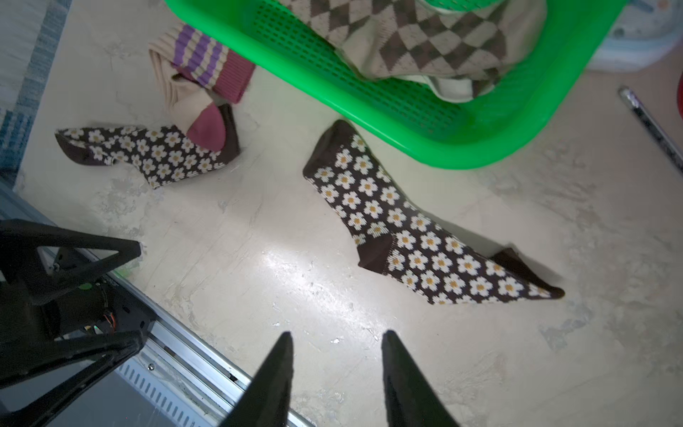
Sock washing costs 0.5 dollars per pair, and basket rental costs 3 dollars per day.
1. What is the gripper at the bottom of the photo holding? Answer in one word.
Nothing
2. How much further from the camera does point <410, 226> appear to be than point <234, 41>?
Point <410, 226> is 0.068 m farther back.
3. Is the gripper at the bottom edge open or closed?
It is open.
4. how far away is point <219, 262> from the camera in this shot
Around 0.338 m.
5. Estimate the distance between the camera and the green plastic basket located at <481, 159>.
0.182 m, roughly.
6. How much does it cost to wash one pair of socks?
0.5 dollars
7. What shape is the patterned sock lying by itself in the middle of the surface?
It is a long, bent shape, a bit like a boomerang.
8. Point <234, 41> and the green plastic basket located at <481, 159>: distance?
Approximately 0.230 m.
